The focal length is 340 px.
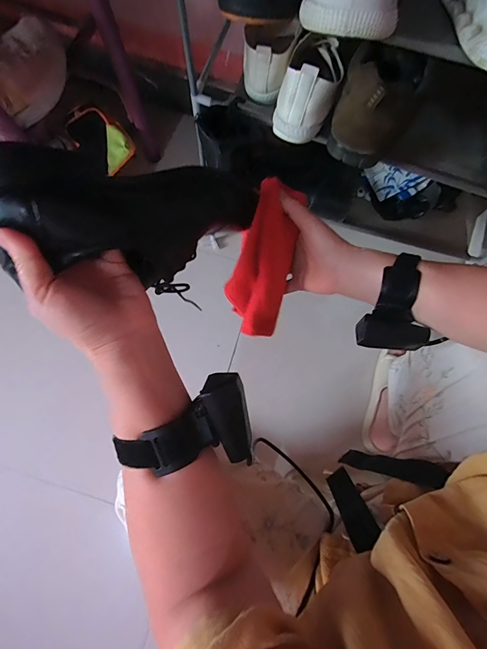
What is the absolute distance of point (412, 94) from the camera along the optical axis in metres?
0.416

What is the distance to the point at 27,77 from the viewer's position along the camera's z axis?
0.477 metres

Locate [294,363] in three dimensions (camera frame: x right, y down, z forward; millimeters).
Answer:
(122, 93, 811)

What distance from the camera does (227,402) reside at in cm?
27.6

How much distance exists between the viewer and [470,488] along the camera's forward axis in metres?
0.295

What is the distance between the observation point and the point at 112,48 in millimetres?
587

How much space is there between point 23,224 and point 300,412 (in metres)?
0.696

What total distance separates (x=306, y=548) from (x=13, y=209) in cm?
41.9

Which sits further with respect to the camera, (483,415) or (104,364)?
(483,415)

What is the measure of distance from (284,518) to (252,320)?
22.3 centimetres

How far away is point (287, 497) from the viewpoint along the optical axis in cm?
39.2

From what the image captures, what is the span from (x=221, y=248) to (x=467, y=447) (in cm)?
63.0

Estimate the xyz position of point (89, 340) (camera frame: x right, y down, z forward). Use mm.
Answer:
(-110, 11, 245)

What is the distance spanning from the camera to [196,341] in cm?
78.9

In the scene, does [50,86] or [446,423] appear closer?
[446,423]

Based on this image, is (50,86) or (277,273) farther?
(50,86)

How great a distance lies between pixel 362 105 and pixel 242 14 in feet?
0.559

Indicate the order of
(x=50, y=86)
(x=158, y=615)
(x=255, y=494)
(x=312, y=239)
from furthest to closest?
(x=50, y=86) > (x=312, y=239) > (x=255, y=494) > (x=158, y=615)

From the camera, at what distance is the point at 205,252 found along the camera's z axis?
2.740ft

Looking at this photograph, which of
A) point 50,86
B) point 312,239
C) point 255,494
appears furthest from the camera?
point 50,86

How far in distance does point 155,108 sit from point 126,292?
0.835 meters

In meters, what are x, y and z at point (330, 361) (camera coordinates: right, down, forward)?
(0.203, 0.086, 0.798)

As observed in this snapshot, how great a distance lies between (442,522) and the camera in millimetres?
272
